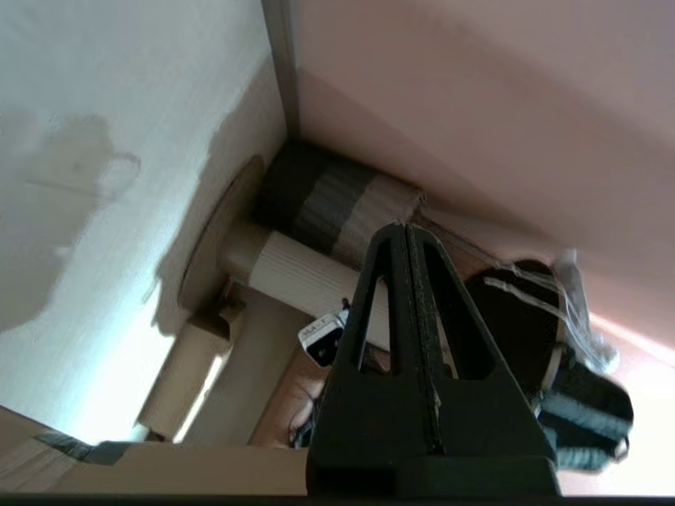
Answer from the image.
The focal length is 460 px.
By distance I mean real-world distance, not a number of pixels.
(1) So how far is the spot at pixel <510, 312> from the spot at pixel <229, 229>?
Solution: Approximately 64.6 centimetres
(2) What distance separates the spot at pixel <467, 45> from the camera?
Solution: Approximately 50.6 centimetres
(3) Does the camera see the spot at pixel <276, 246> from a shorter distance than the spot at pixel <656, 235>?
Solution: No
(4) Distance of the spot at pixel <474, 190> from the lens?
Solution: Approximately 97.1 centimetres
(5) what depth is the spot at pixel <510, 312> at
Solution: Approximately 93.3 centimetres
